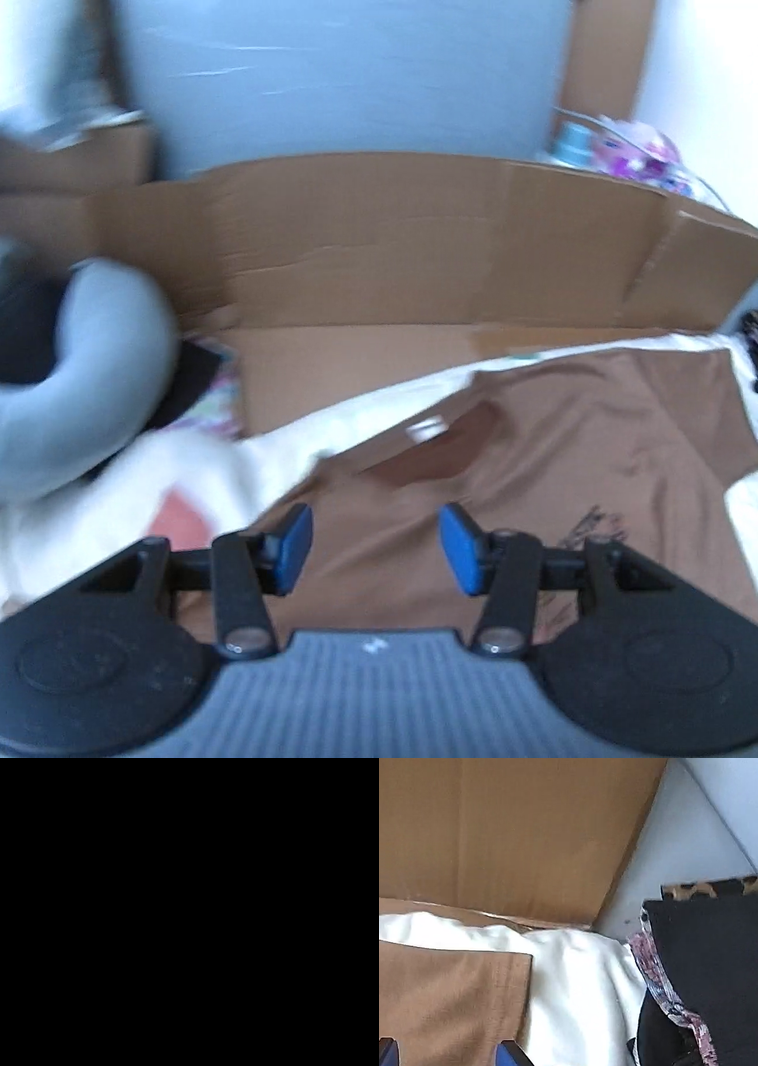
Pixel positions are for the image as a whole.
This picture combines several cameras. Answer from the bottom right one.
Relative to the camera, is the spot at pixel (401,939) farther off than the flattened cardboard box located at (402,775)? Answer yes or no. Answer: Yes.
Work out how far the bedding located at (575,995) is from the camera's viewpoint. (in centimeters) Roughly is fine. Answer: It's 30 cm away.
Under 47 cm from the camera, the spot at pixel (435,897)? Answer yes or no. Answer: Yes.
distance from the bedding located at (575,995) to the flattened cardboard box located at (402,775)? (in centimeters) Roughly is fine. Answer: They're about 19 cm apart.
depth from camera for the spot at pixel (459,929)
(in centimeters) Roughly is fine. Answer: About 30 cm from the camera.
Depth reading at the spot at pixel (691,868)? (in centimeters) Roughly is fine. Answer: I'd estimate 35 cm.
